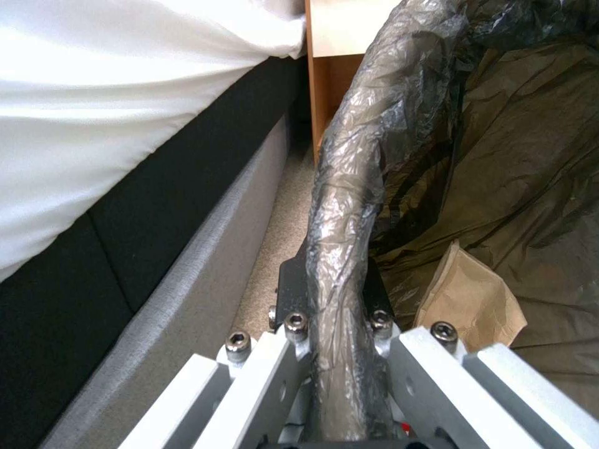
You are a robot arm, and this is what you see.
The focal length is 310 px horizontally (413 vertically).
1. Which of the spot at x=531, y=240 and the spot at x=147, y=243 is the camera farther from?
spot at x=147, y=243
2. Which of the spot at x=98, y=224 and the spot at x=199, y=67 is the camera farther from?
spot at x=199, y=67
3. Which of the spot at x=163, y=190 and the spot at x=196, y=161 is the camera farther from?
spot at x=196, y=161
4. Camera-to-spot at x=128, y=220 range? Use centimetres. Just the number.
35.6
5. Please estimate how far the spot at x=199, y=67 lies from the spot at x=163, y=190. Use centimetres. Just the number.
14.6
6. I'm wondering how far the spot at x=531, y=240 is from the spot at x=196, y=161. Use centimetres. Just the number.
41.9
